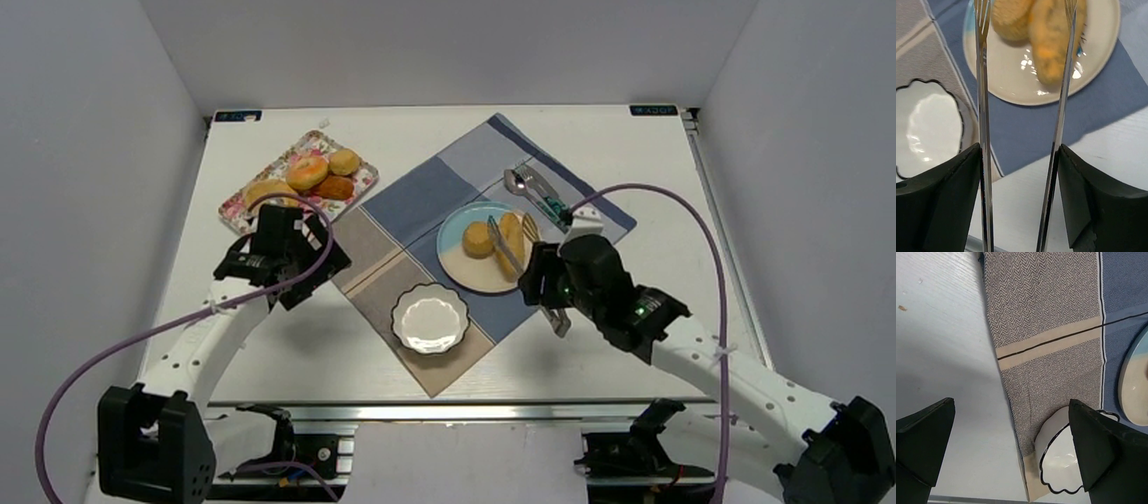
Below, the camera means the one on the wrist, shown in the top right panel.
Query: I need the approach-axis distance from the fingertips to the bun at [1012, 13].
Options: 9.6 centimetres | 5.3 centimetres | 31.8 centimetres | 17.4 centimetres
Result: 17.4 centimetres
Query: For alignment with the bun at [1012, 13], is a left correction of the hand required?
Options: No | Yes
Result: Yes
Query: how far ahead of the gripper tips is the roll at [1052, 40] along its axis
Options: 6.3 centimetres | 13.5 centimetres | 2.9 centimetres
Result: 13.5 centimetres
